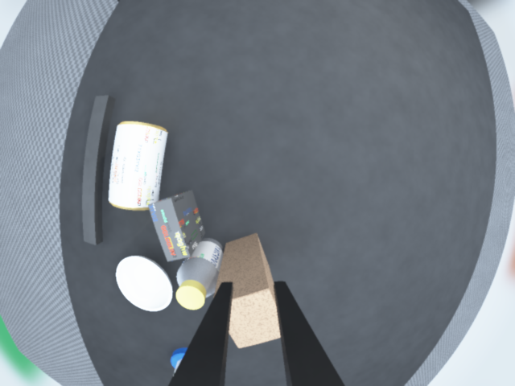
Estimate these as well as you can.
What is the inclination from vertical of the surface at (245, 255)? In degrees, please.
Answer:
Roughly 0 degrees
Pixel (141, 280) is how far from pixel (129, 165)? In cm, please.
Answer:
Roughly 21.3cm
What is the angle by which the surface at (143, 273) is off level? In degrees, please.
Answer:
Roughly 0 degrees
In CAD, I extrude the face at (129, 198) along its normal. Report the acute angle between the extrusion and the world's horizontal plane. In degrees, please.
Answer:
Roughly 69 degrees
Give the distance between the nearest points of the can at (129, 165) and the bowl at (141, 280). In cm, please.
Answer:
Roughly 8.3cm
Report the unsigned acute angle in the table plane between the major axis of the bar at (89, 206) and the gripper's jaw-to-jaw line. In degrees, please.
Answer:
Roughly 81 degrees
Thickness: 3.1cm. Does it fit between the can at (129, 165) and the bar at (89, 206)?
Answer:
Yes
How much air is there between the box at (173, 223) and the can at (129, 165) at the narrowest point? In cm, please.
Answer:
Roughly 1.4cm
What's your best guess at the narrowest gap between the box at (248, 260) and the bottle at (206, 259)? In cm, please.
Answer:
Roughly 0.7cm
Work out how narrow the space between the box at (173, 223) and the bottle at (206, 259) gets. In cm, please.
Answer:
Roughly 0.8cm
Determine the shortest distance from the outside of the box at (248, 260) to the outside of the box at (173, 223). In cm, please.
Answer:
Roughly 3.5cm
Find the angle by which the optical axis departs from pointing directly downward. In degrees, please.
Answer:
Roughly 7 degrees
